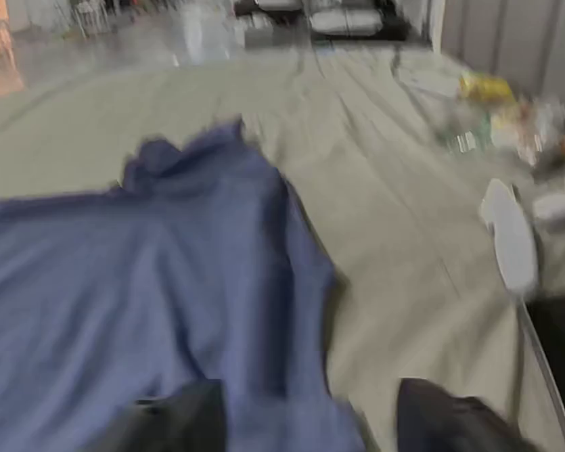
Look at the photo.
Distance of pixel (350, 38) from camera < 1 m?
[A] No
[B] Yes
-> A
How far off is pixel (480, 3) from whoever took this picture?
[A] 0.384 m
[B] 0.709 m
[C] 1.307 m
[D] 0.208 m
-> B
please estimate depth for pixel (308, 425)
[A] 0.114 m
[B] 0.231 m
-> B
